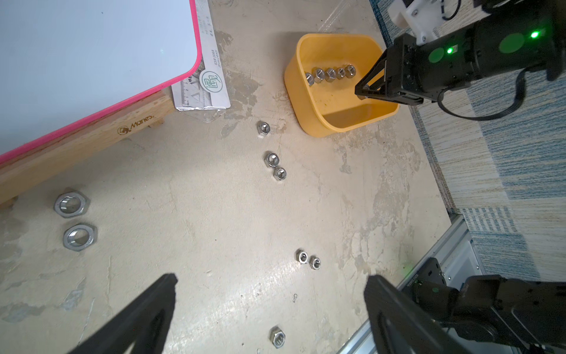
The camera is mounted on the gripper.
Where is the whiteboard near (89,55) left-right relative to the gripper fingers, and how far? Answer in a sentence. -> The left/right gap between the gripper fingers and the whiteboard near (89,55) measures 147 mm left.
How much should the claw move across and up or down to aim at the wooden stand near (48,160)? Answer in a sentence. -> The lateral and vertical move bringing the gripper in line with the wooden stand near (48,160) is 186 mm left and 23 mm up.
How far forward must the end effector still travel before its fingertips draw even with the shallow yellow-orange plastic tray near (329,108)? Answer in a sentence. -> In the gripper's forward direction, the gap from the tips to the shallow yellow-orange plastic tray near (329,108) measures 346 mm.
How much should the claw move across and up or down to aim at the shallow yellow-orange plastic tray near (329,108)? Answer in a sentence. -> To center the shallow yellow-orange plastic tray near (329,108) on the tool axis, the gripper moves 107 mm right and 15 mm up.
